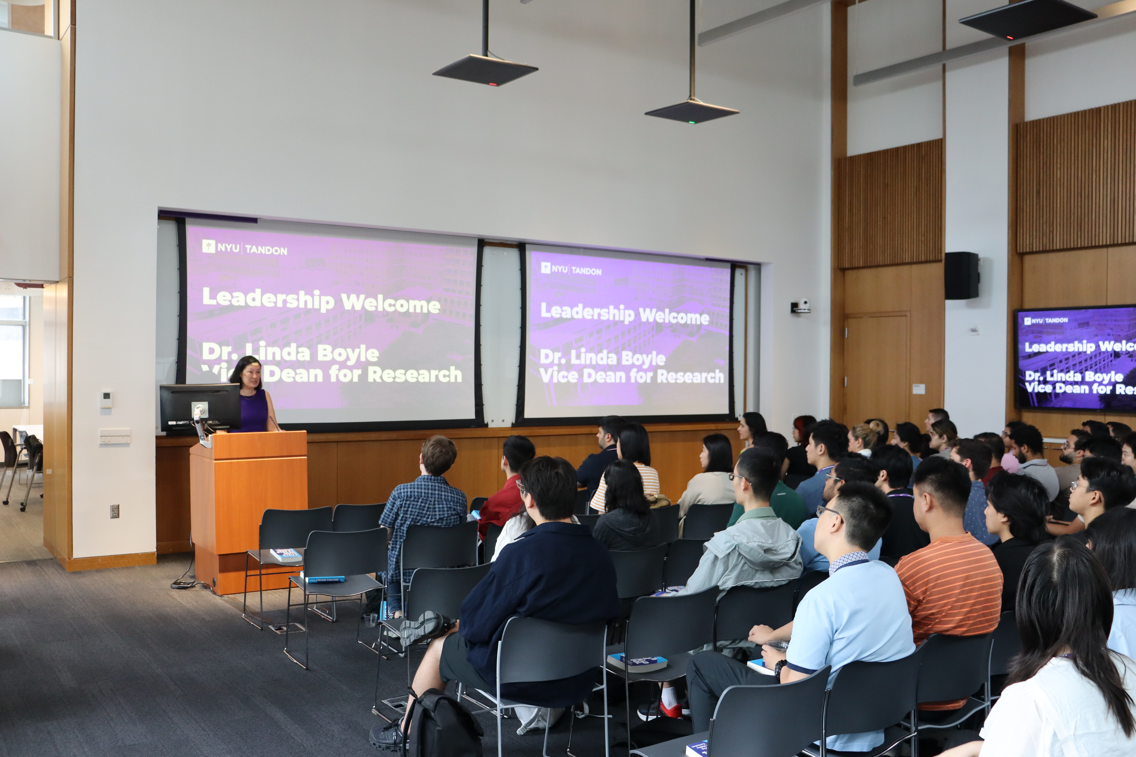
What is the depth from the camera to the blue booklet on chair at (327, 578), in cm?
469.1
